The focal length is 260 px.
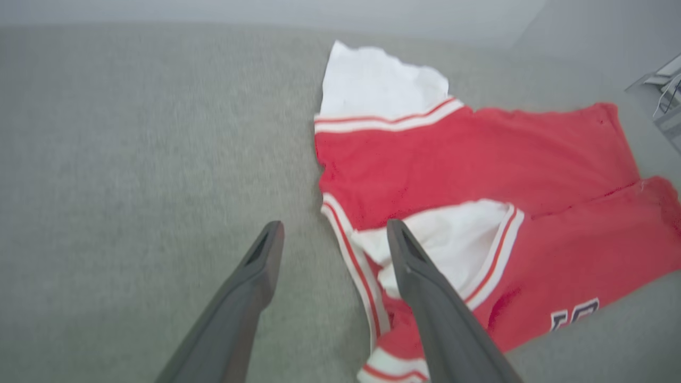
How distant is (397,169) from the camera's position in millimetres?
219

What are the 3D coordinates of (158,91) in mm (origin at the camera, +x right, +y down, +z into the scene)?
(-152, -79, 221)

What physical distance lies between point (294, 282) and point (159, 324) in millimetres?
78

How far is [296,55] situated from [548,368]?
1.189ft

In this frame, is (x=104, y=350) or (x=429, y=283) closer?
(x=429, y=283)

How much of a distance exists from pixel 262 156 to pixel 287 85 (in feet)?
0.279

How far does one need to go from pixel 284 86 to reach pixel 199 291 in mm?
186

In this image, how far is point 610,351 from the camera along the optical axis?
0.211 metres

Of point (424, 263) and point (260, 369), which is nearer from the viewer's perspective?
point (424, 263)

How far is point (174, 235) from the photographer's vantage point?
0.166 metres

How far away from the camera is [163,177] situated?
0.183 m

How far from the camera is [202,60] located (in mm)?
250

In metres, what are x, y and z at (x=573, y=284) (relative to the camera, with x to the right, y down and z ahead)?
(0.202, 0.087, 0.211)

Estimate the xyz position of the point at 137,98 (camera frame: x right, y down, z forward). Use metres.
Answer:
(-0.166, -0.070, 0.213)

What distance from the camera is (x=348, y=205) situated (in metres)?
0.189

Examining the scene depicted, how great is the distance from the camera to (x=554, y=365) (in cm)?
19.4

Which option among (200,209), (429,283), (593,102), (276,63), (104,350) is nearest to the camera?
(429,283)

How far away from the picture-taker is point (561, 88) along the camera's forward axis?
395 millimetres

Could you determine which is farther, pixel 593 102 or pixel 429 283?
pixel 593 102

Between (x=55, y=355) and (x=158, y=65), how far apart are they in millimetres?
229

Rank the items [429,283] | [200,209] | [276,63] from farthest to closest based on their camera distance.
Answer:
[276,63] → [200,209] → [429,283]

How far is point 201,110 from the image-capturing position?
21.8cm

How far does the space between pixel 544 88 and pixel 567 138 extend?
0.116 metres
